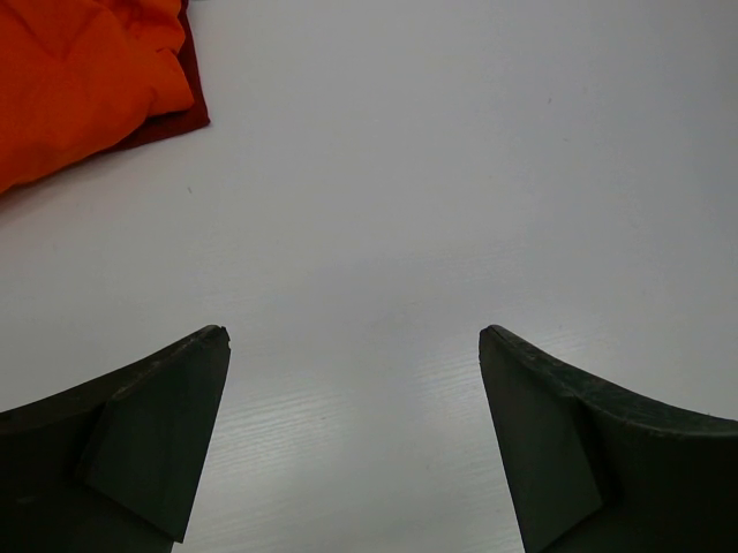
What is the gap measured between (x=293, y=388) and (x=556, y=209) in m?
0.281

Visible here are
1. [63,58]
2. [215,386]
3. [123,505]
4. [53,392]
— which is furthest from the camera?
[63,58]

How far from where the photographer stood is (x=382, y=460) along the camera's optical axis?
12.61 inches

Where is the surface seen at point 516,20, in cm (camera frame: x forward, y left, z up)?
(50.5, -16.2, 29.7)

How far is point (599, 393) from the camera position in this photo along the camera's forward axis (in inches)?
3.42

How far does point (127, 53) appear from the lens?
1.243 ft

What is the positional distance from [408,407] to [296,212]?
188mm

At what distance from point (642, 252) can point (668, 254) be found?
24mm

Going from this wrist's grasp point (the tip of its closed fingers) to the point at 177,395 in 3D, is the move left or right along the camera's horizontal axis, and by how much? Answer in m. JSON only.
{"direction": "left", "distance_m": 0.042}

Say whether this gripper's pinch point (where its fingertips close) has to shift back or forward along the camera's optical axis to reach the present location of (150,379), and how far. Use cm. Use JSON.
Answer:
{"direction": "back", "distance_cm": 5.2}

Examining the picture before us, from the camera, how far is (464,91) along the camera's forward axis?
45.9cm

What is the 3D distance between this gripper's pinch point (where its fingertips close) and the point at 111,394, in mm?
77

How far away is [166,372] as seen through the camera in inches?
4.14

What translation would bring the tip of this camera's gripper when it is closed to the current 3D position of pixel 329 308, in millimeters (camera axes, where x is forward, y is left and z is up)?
(212, 29, -4)

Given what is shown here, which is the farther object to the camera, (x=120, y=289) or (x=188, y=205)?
(x=188, y=205)

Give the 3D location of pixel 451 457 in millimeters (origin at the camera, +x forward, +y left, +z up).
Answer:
(324, -57, -126)

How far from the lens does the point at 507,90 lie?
1.520ft

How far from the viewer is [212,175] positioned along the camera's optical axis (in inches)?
15.79

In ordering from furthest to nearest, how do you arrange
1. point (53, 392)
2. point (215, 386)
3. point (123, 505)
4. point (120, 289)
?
point (120, 289)
point (53, 392)
point (215, 386)
point (123, 505)

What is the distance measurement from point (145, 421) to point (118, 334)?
0.939ft

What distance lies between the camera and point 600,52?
49.4 cm

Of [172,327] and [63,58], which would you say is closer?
[172,327]

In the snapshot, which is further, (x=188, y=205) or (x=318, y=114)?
(x=318, y=114)

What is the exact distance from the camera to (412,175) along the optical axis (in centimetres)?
41.5

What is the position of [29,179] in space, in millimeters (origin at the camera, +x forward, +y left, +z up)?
(359, 276, 84)

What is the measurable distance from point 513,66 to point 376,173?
0.678 ft

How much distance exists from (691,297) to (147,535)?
0.436 m
